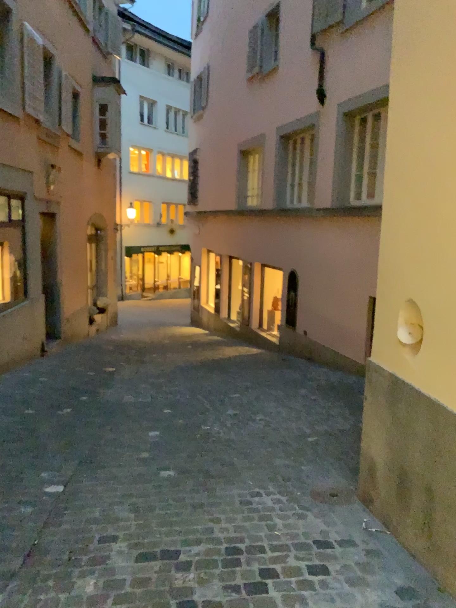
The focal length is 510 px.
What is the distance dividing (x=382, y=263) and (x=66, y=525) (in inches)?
89.1

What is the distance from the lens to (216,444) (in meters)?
4.10

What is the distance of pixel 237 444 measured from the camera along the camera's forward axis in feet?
13.4

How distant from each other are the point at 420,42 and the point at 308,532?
2.51 meters

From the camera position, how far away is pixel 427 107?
92.8 inches

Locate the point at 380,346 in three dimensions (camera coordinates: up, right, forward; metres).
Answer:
(-0.28, 0.87, 2.88)

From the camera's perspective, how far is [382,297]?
9.36 feet

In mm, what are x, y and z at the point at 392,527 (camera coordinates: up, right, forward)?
(-1213, 869, 2674)

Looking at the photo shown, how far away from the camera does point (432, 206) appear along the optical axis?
7.68 ft

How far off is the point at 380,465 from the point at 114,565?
1.49 metres

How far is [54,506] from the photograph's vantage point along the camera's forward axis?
3.02 m

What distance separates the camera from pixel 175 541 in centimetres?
261

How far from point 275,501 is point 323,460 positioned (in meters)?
0.77

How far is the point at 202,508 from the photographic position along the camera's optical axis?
297 centimetres

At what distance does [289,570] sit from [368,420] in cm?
98

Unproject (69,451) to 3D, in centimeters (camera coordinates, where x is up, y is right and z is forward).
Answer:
(-120, -123, 395)

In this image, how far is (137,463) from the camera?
3.71 meters
